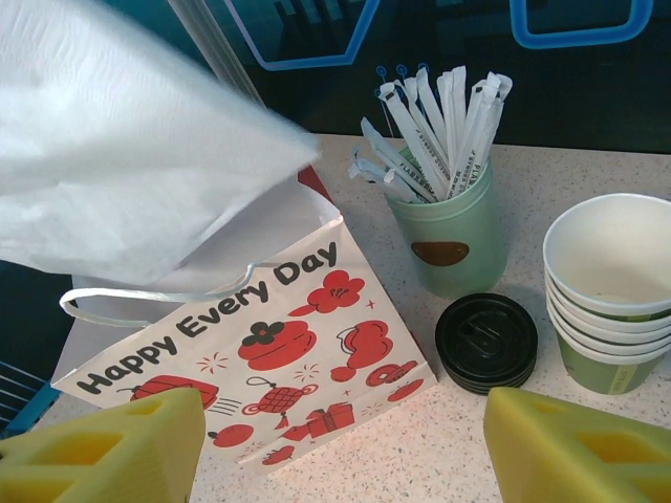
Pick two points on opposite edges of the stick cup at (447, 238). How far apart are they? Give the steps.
Real span ≈ 9.8 cm
Edges: (411, 250), (501, 222)
Span in pixels = sqrt((501 - 411)^2 + (250 - 222)^2) = 94 px
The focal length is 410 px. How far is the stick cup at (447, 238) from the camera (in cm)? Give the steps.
Distance from the camera = focal length * real span / span in pixels = 410 * 9.8 / 94 = 42.7 cm
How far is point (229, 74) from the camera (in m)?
0.807
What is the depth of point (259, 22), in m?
0.690
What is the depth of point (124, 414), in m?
0.076
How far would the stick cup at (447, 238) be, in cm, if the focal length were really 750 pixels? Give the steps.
Distance from the camera = focal length * real span / span in pixels = 750 * 9.8 / 94 = 78.2 cm
